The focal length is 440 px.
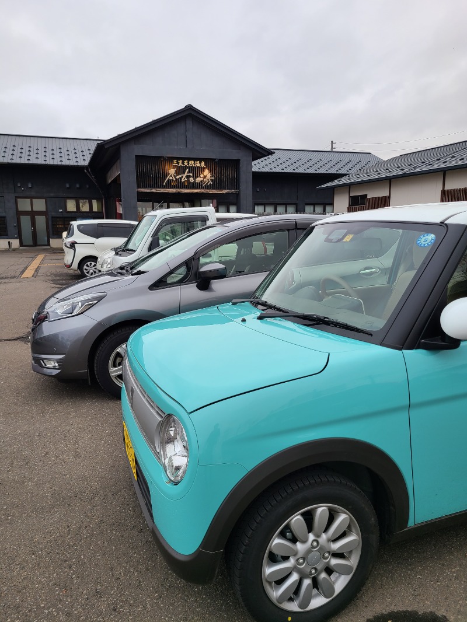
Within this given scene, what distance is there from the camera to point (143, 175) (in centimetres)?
2022

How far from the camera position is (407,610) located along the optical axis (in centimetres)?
188

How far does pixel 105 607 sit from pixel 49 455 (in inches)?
59.6

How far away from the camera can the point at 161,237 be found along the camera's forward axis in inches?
338

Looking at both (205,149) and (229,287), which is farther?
(205,149)

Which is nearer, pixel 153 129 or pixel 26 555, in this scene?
pixel 26 555

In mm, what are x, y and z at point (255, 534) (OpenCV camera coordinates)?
(79, 812, 1584)

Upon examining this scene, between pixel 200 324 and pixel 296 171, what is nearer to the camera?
pixel 200 324

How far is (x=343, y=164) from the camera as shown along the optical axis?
3056 cm

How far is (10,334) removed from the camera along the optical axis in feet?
22.2

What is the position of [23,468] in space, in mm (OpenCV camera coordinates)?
(-1452, 1093, 3021)

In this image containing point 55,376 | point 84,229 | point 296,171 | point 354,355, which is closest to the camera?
point 354,355

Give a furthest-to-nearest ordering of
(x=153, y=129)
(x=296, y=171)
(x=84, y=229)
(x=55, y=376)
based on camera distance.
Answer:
(x=296, y=171), (x=153, y=129), (x=84, y=229), (x=55, y=376)

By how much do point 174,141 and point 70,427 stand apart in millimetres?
18966

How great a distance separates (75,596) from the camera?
1.98m

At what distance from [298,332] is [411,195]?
686 inches

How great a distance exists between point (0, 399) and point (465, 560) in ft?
13.0

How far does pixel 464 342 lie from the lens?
74.0 inches

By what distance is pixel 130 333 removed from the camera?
13.5ft

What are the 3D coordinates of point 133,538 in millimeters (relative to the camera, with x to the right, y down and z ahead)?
(-541, 1228, 2357)

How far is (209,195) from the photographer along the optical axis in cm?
2308

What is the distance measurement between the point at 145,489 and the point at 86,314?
95.7 inches

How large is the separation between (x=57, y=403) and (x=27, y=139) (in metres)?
31.1
